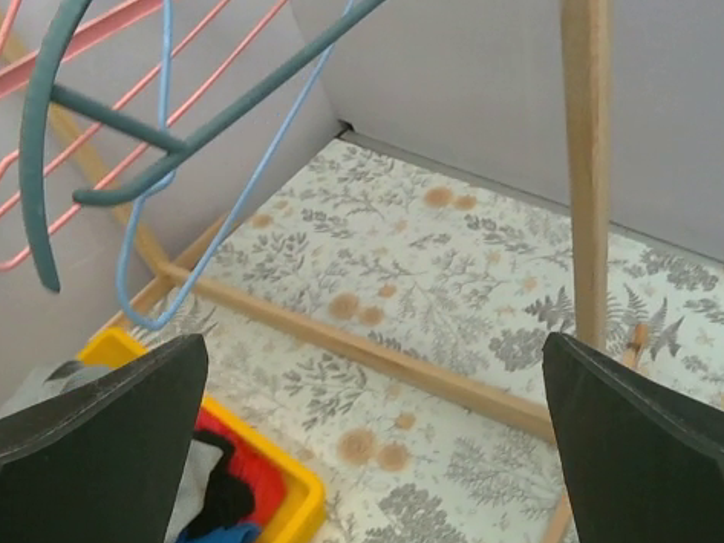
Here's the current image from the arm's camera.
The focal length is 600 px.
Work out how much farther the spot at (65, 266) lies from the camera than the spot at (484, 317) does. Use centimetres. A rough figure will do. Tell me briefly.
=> The gap is 12 cm.
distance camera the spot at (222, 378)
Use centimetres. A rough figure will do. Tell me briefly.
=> The camera is 71 cm from the spot at (222, 378).
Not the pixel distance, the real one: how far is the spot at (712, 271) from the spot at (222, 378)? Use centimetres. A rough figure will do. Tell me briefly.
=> Best guess: 55 cm.
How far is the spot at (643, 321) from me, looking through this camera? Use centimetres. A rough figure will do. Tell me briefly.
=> 60 cm from the camera.
